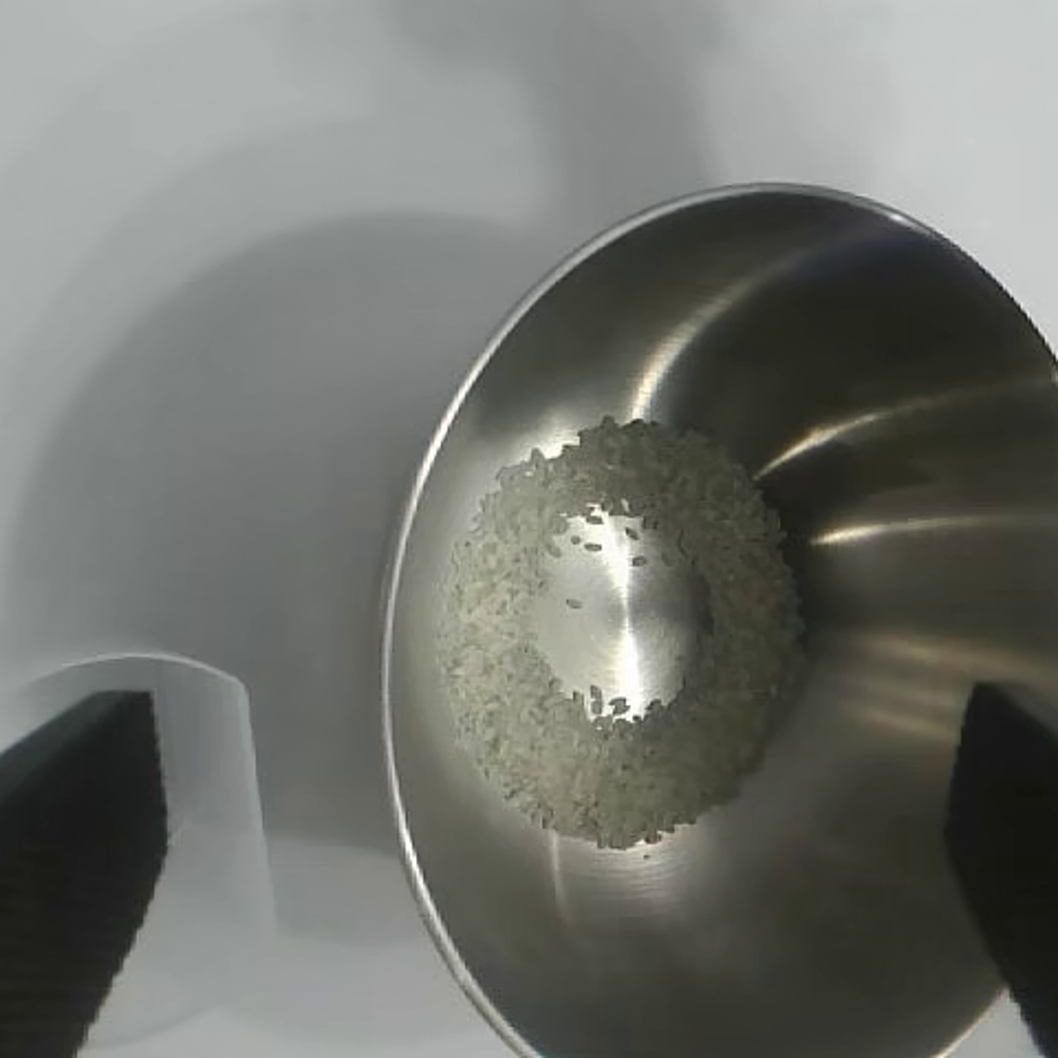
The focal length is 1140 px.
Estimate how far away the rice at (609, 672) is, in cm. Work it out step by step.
Physical span ≈ 12.4 cm
Endpoints: (572, 833), (667, 430)
Span in the image = √((667 − 572)² + (833 − 430)²) = 414 px
Depth = focal length × physical span ÷ span in the image = 1140 × 12.4 ÷ 414 = 34.1 cm
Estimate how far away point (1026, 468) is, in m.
0.308
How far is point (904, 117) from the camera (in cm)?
40.7
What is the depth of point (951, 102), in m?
0.418
